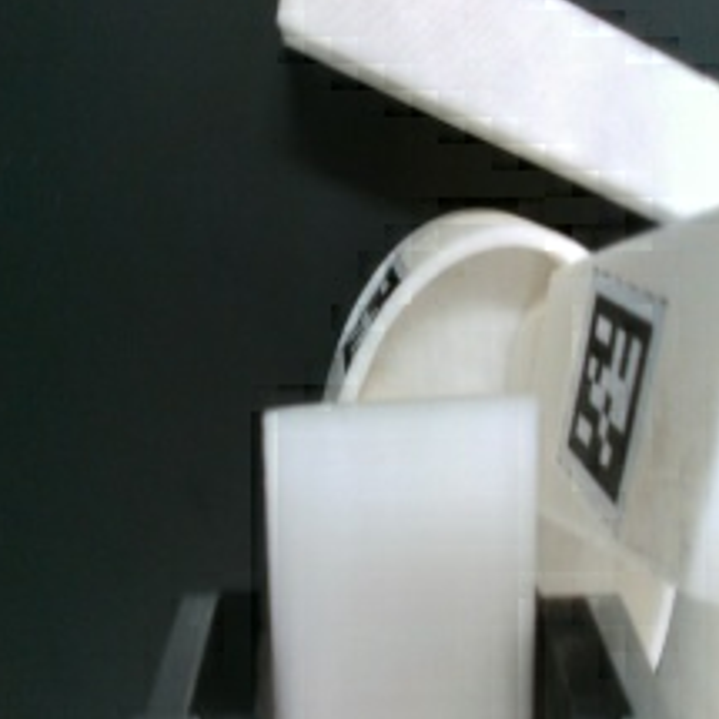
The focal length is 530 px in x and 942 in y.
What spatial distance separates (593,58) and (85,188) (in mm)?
135

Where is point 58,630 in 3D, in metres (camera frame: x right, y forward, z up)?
(-0.093, 0.166, -0.047)

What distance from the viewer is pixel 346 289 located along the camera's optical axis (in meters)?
0.159

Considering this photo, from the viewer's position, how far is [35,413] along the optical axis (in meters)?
0.156

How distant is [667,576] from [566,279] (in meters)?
0.056

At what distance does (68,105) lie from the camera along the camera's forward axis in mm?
145

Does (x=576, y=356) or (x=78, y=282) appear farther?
(x=78, y=282)

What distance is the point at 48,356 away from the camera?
0.154 meters

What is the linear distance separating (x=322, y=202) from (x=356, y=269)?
15 millimetres

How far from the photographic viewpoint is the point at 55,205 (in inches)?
5.85

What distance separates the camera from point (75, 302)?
0.501 feet

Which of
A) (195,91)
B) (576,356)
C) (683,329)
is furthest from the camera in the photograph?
(195,91)

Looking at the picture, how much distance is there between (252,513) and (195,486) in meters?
0.018

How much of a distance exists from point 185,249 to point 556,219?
0.111m

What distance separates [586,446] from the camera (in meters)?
0.107

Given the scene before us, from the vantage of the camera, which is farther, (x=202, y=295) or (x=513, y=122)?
(x=202, y=295)

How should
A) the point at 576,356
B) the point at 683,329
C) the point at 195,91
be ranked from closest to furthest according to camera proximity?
the point at 683,329 < the point at 576,356 < the point at 195,91

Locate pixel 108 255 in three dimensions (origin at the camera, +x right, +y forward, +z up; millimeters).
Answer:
(-72, 152, 17)

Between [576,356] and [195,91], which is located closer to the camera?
[576,356]

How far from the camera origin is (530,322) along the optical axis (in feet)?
0.431

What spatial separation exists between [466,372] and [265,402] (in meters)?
0.066

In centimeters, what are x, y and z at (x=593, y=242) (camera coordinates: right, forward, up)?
(7.2, 16.3, 2.0)

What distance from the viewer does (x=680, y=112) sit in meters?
0.129
